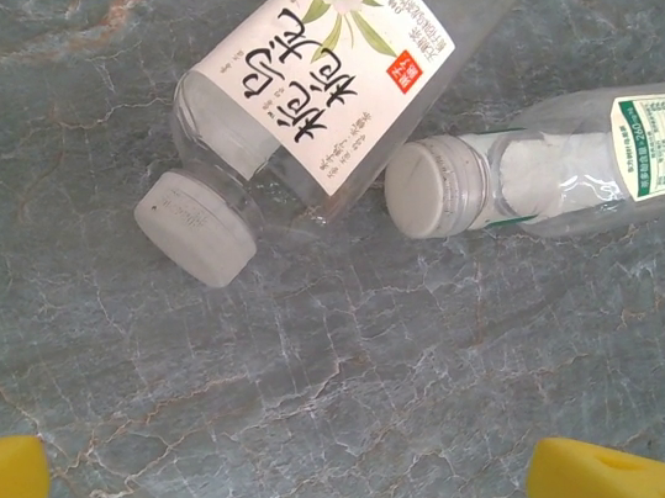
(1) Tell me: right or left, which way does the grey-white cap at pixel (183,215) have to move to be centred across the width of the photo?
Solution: Right
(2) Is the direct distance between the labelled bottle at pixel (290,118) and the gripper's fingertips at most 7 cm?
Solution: No
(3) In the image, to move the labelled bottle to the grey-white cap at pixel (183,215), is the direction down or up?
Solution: Down
